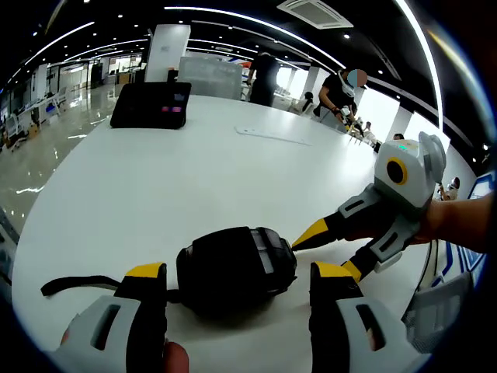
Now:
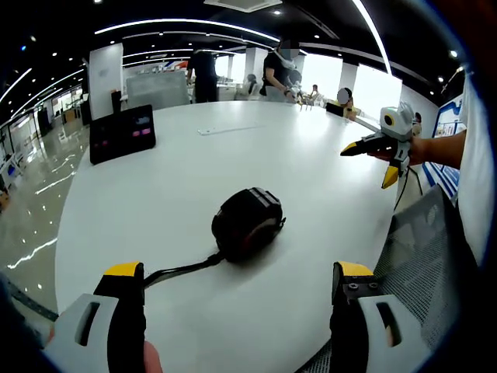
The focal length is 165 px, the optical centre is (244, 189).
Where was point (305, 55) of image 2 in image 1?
[365, 89]
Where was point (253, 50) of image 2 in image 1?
[316, 69]
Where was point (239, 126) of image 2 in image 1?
[281, 136]
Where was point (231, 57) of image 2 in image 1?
[293, 70]
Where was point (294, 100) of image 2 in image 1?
[345, 128]
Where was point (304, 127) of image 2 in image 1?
[349, 160]
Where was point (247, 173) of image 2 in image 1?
[270, 192]
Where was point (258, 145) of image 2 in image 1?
[294, 163]
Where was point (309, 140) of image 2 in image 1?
[351, 175]
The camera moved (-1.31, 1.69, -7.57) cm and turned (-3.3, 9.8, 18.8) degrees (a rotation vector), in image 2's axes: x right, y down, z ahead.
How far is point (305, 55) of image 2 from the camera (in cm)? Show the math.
Match in image 1: (365, 89)
Lens distortion: too large to triangulate
Estimated depth ≈ 417.9 cm
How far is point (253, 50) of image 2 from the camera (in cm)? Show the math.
Match in image 1: (316, 69)
Lens distortion: too large to triangulate
Estimated depth ≈ 443.7 cm
